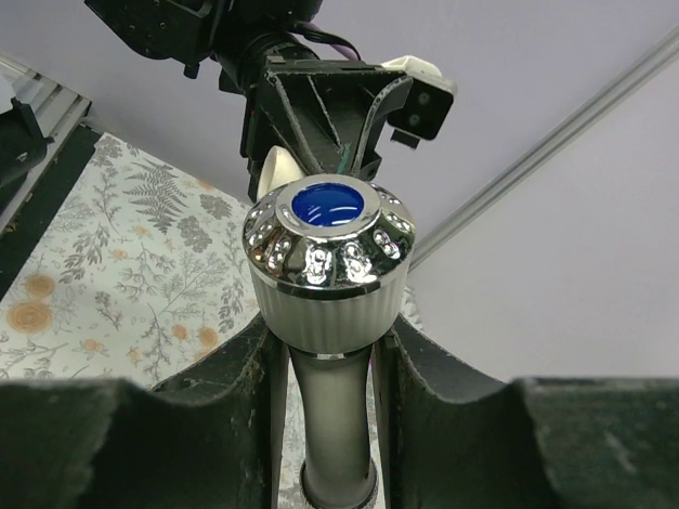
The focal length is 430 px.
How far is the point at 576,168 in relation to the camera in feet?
2.54

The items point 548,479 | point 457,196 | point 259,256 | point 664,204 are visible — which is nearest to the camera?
point 548,479

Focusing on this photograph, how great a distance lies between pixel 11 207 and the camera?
500 millimetres

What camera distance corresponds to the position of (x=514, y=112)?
777 millimetres

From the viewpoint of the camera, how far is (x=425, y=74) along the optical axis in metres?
0.30

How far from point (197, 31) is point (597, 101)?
2.457 ft

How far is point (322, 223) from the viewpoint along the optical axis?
8.8 centimetres

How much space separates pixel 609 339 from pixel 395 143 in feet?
1.57

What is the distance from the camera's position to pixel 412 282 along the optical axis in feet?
3.35

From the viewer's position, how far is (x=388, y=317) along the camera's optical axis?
0.10m

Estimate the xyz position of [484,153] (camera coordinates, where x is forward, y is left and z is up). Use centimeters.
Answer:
(83.7, -28.7, 20.0)

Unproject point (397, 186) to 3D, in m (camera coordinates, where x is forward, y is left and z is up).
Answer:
(0.878, -0.121, 0.140)

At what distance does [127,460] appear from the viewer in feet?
0.10

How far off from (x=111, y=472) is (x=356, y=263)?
59 millimetres

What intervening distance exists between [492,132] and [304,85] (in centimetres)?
66.8

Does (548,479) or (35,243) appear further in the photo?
(35,243)

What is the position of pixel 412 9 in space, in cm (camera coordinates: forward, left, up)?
(63.9, -11.0, 37.2)

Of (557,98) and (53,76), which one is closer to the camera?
(53,76)

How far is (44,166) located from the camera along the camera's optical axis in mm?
563

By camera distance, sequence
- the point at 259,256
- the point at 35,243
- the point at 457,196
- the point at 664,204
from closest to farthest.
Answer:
the point at 259,256 < the point at 35,243 < the point at 664,204 < the point at 457,196

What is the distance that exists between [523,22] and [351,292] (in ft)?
2.46

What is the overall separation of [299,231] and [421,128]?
0.26 m

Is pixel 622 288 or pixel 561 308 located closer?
pixel 622 288
